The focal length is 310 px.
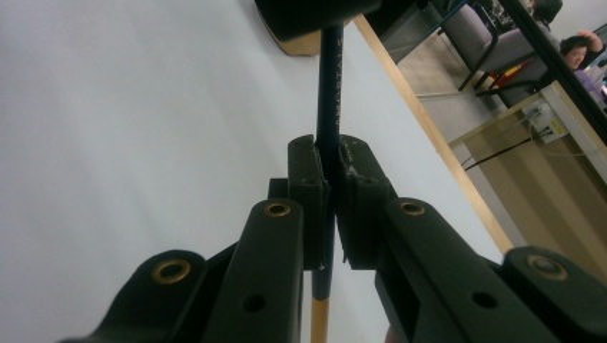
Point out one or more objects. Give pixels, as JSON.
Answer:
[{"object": "dark pencil", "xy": [329, 107]}]

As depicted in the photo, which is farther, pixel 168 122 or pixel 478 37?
pixel 478 37

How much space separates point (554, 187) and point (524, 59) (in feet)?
8.888

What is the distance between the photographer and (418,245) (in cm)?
6.0

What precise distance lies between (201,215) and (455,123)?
2.789m

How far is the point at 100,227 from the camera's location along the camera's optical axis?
146 millimetres

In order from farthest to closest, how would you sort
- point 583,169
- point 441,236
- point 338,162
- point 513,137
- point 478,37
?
point 478,37, point 513,137, point 583,169, point 338,162, point 441,236

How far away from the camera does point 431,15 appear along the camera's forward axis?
1579 millimetres

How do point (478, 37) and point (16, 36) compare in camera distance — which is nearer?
point (16, 36)

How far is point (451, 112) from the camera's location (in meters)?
2.653

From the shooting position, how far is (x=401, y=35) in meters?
1.622

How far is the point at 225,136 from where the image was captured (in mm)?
213

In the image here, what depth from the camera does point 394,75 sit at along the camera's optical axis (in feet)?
1.600

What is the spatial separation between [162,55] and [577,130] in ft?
4.910

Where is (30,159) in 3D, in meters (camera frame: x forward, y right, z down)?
(0.142, -0.125, -0.005)

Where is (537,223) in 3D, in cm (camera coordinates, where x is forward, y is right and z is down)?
(134.7, 102.3, 22.9)

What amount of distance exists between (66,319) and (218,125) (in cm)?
13.4

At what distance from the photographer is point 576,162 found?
3.942 feet
